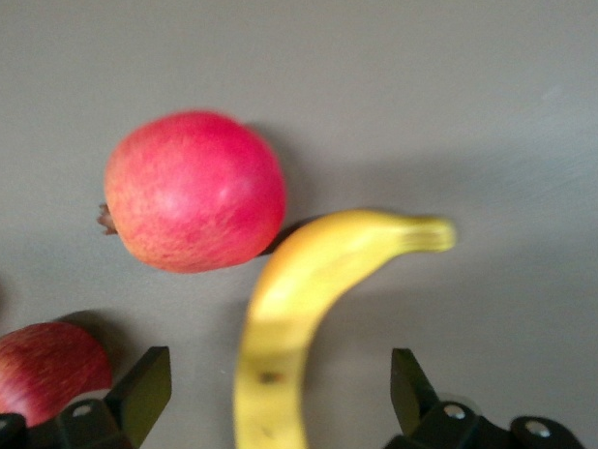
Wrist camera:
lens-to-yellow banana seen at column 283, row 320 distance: 17.5 cm
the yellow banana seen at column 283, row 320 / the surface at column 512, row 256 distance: 12.6 cm
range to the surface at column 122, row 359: 22.3 cm
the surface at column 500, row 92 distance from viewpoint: 19.3 cm
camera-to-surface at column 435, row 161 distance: 19.9 cm
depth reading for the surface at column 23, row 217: 22.6 cm
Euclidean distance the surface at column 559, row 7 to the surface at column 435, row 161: 9.8 cm
